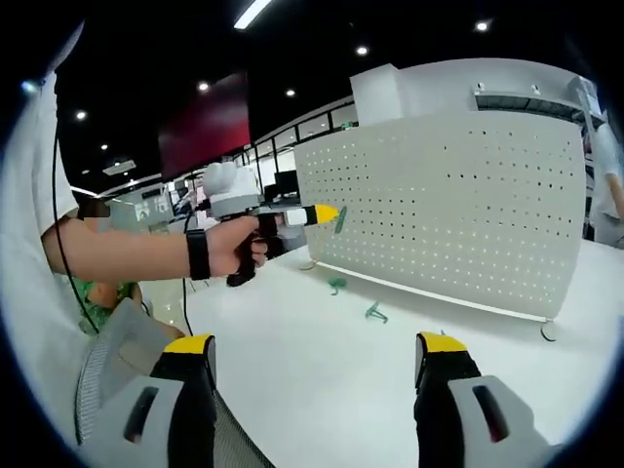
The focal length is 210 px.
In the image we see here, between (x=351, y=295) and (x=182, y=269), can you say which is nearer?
(x=182, y=269)

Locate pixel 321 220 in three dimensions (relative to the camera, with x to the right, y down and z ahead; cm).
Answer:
(0.8, -2.9, 29.3)

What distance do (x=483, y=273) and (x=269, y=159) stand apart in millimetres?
5342

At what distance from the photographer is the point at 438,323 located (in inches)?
12.18

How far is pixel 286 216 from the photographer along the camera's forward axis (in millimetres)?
257

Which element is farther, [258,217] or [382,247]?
[382,247]

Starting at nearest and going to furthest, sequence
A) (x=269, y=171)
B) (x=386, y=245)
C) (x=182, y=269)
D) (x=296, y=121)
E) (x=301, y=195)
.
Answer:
(x=182, y=269) < (x=386, y=245) < (x=301, y=195) < (x=296, y=121) < (x=269, y=171)

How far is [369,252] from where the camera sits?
0.488 m

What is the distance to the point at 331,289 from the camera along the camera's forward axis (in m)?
0.503

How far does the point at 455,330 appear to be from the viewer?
279 mm

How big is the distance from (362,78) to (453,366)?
3.279m

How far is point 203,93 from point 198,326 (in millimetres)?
877

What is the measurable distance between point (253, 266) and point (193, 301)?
0.379m

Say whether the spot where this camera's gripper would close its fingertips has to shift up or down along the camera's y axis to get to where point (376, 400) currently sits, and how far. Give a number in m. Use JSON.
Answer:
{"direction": "down", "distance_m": 0.153}

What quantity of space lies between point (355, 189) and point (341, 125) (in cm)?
374.9

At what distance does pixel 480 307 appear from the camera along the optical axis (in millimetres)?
301

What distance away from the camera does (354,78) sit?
7.523ft

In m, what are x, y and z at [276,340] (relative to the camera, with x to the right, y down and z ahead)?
(-0.072, 0.185, 0.347)

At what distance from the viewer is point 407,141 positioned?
329mm

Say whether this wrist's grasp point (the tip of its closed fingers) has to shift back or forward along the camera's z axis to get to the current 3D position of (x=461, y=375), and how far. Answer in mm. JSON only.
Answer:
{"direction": "back", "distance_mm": 72}

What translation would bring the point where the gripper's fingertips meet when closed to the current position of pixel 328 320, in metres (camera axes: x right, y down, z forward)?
(0.014, 0.102, 0.260)

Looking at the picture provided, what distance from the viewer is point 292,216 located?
0.261 meters

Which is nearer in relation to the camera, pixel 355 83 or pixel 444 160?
pixel 444 160

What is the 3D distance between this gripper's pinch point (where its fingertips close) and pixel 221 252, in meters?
0.165

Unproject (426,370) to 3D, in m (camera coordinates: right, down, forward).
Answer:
(0.051, 0.059, 0.070)

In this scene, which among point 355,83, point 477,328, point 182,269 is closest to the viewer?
point 182,269

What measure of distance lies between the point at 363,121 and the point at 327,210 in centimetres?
282.3
